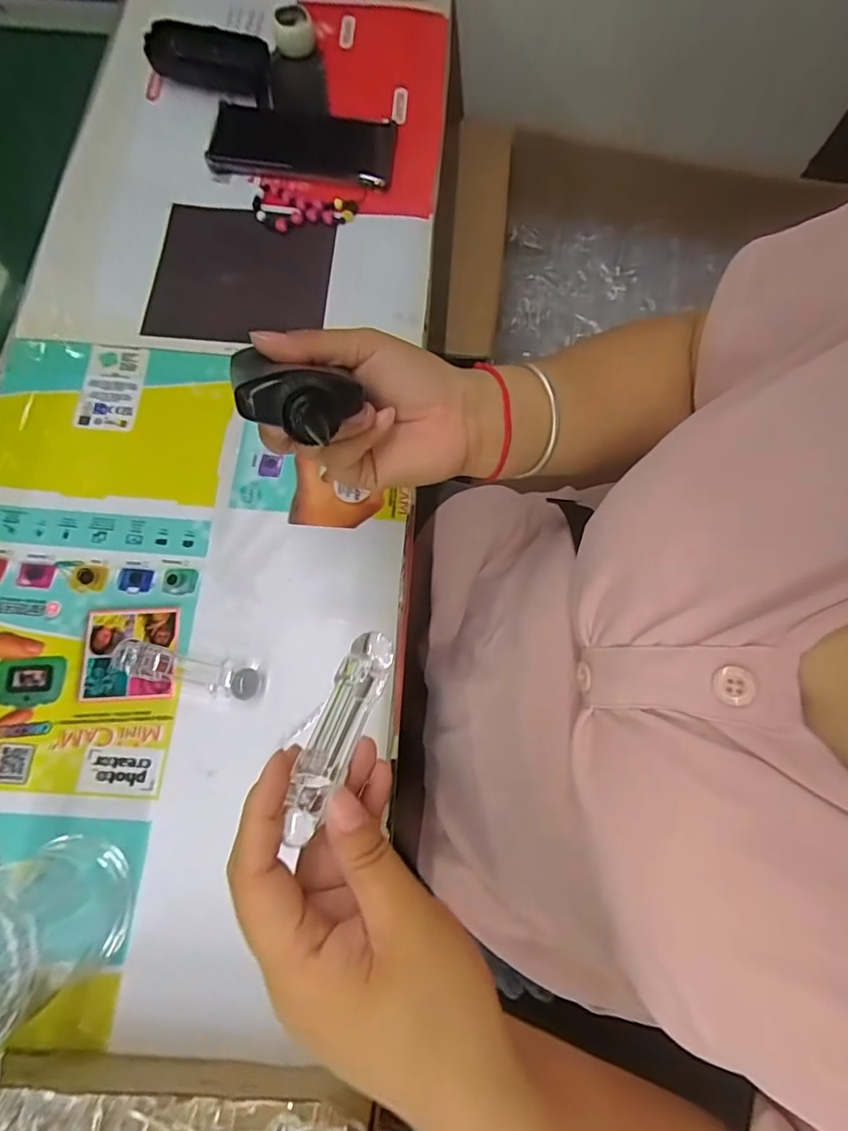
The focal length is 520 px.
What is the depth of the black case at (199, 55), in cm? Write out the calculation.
Edges: (144, 43), (269, 72)
Actual size across the view ≈ 12.2 cm
Size in pixels = √((269 − 144)² + (72 − 43)²) = 128 px
Distance from the camera = focal length × actual size ÷ size in pixels = 520 × 12.2 ÷ 128 = 49.6 cm
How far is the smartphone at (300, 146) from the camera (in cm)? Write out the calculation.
Edges: (210, 136), (394, 158)
Actual size across the view ≈ 16.9 cm
Size in pixels = √((394 − 210)² + (158 − 136)²) = 185 px
Distance from the camera = focal length × actual size ÷ size in pixels = 520 × 16.9 ÷ 185 = 47.5 cm
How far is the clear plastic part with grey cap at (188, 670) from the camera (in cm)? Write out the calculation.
Edges: (112, 653), (264, 688)
Actual size across the view ≈ 10.4 cm
Size in pixels = √((264 − 112)² + (688 − 653)²) = 156 px
Distance from the camera = focal length × actual size ÷ size in pixels = 520 × 10.4 ÷ 156 = 34.7 cm
